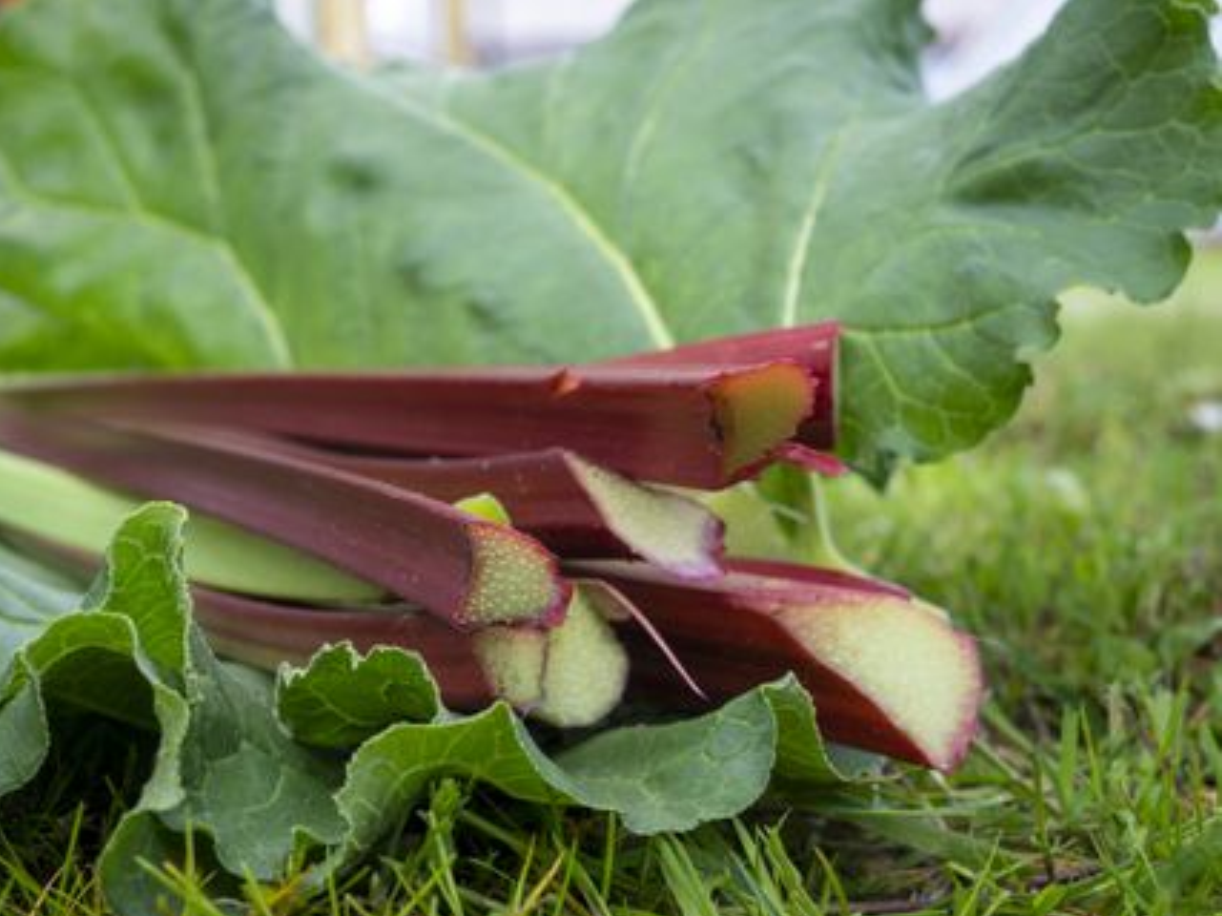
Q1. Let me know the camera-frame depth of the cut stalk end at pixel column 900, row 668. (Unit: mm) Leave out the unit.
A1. 612

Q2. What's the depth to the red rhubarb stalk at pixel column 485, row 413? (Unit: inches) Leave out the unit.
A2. 27.0

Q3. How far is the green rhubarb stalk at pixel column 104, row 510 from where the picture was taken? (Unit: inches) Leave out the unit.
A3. 31.1

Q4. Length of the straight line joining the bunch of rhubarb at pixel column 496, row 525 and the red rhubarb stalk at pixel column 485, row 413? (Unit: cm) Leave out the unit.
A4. 10.1

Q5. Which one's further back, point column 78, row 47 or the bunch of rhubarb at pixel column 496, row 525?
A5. point column 78, row 47

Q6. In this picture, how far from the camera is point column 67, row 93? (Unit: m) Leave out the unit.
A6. 0.914

